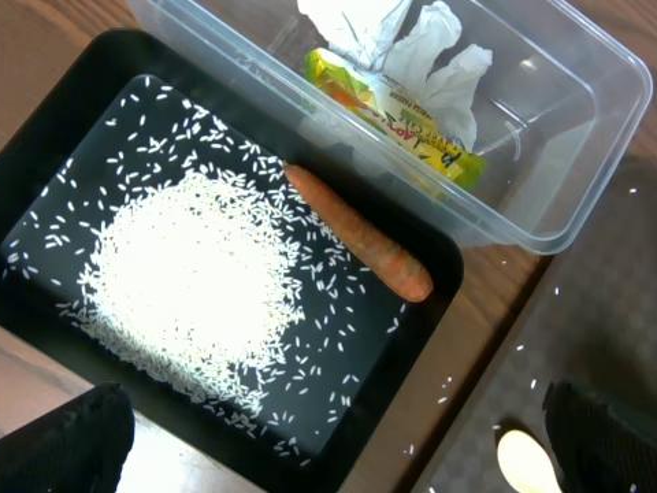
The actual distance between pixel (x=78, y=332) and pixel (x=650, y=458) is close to 0.305 metres.
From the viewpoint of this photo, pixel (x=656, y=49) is 0.367 metres away.
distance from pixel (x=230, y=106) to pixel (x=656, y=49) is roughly 0.356 metres
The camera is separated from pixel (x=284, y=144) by 0.306 metres.
